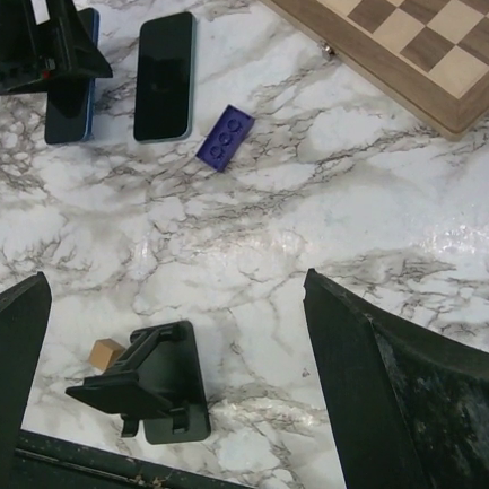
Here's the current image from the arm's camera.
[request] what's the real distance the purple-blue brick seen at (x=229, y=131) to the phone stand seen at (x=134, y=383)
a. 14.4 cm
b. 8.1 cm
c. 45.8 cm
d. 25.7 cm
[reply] d
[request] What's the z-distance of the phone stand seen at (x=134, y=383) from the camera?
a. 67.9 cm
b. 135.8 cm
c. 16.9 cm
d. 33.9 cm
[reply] d
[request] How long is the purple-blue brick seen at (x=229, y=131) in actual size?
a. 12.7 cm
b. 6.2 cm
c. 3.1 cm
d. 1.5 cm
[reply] b
